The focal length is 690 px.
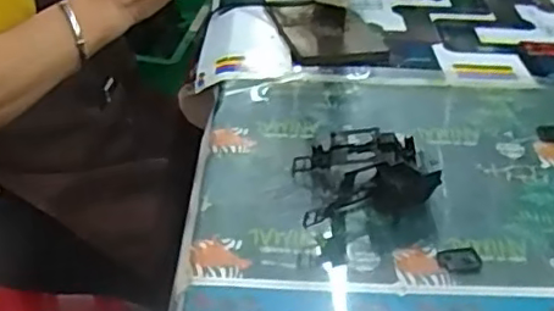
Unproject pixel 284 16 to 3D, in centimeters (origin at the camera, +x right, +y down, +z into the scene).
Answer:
(0.9, -16.0, 78.4)

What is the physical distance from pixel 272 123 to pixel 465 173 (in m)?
0.172

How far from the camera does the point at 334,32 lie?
30.05 inches

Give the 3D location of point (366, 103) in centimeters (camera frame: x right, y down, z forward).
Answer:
(8.5, -5.1, 66.5)

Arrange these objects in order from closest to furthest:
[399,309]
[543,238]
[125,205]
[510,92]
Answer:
[399,309]
[543,238]
[510,92]
[125,205]

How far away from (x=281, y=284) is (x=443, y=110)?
26.6 centimetres

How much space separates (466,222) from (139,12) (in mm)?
338

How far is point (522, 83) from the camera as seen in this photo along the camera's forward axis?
70.8 cm

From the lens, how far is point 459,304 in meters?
0.467

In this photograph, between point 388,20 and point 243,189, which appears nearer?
point 243,189

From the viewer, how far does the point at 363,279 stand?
0.483 meters

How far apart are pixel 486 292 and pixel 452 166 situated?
0.138 m

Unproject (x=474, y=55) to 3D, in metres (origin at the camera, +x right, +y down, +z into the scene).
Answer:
(0.215, -0.110, 0.758)

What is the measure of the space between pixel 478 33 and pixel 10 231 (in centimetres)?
57.8

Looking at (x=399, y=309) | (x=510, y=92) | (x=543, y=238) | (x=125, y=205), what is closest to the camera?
(x=399, y=309)

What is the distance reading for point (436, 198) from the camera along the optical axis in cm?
54.8

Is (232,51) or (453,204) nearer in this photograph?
(453,204)

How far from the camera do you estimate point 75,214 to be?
2.452ft

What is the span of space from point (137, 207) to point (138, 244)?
43 mm

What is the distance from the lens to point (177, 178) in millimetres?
850

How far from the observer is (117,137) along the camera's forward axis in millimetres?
823

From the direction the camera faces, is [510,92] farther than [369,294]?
Yes

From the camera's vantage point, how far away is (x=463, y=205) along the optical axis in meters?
0.549
